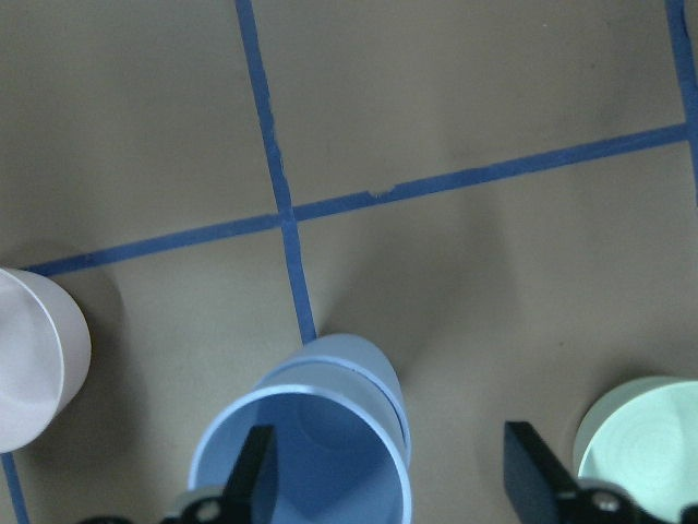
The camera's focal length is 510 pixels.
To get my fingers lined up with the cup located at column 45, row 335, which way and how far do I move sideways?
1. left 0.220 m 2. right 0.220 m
1
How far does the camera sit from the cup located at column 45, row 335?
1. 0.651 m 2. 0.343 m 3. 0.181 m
2
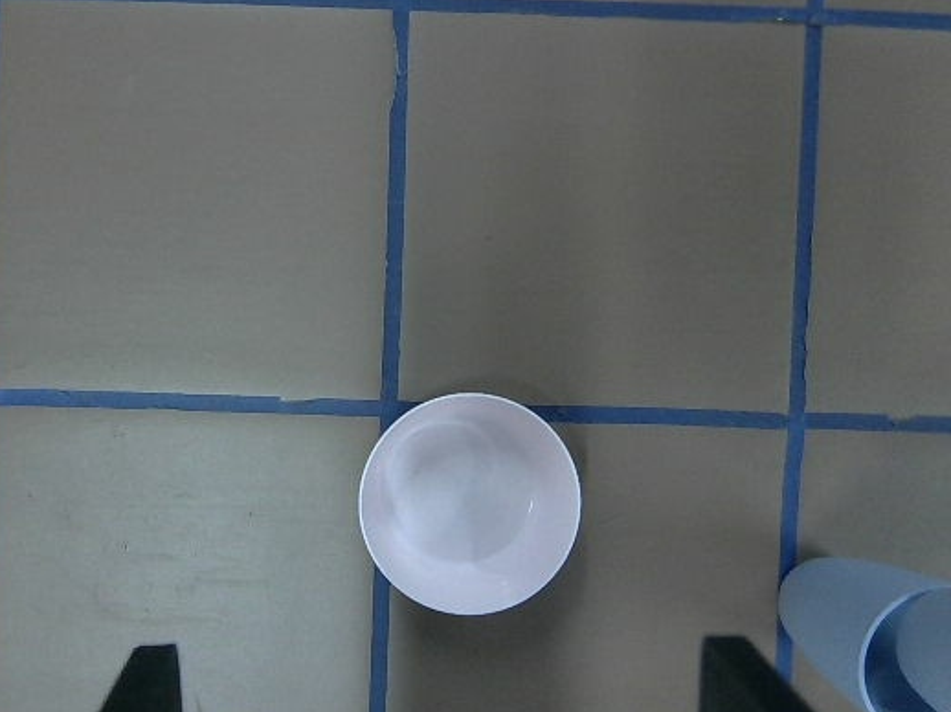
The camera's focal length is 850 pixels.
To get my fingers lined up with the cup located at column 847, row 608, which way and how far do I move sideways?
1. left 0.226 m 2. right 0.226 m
2
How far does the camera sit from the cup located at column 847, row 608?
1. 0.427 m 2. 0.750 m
1
